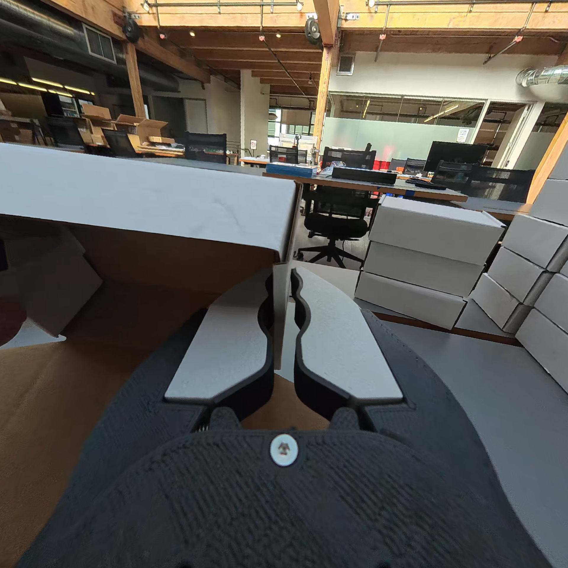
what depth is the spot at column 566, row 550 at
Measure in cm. 15.8 centimetres.
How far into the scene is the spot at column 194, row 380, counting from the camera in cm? 6.8 centimetres.
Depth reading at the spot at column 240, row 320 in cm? 8.9 centimetres.
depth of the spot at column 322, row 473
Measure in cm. 4.6 centimetres.
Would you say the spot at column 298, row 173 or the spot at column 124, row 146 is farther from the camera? The spot at column 124, row 146.
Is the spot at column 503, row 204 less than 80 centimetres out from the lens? No.
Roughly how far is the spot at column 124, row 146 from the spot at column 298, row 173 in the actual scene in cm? 371.2 centimetres.
